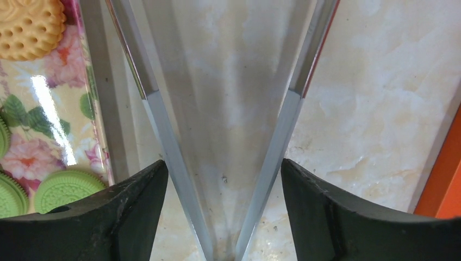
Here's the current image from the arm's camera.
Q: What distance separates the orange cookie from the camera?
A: 107 millimetres.
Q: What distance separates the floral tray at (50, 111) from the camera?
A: 133 millimetres.
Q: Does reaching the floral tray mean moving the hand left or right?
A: Left.
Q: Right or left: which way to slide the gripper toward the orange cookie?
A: Left.
